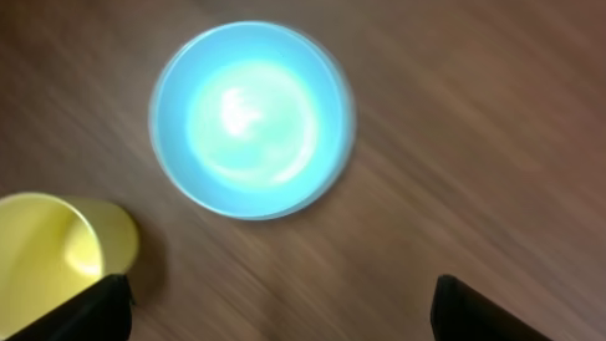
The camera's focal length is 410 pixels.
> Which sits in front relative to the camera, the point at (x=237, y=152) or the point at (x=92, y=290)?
The point at (x=92, y=290)
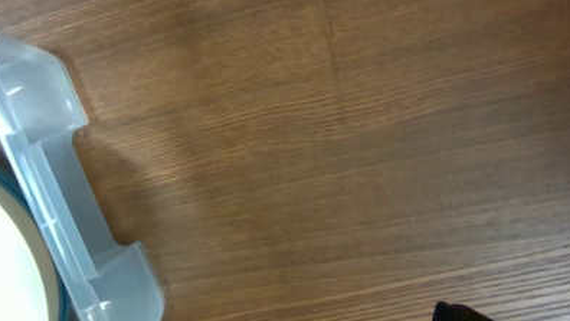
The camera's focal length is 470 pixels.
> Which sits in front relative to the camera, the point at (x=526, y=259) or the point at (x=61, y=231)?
The point at (x=61, y=231)
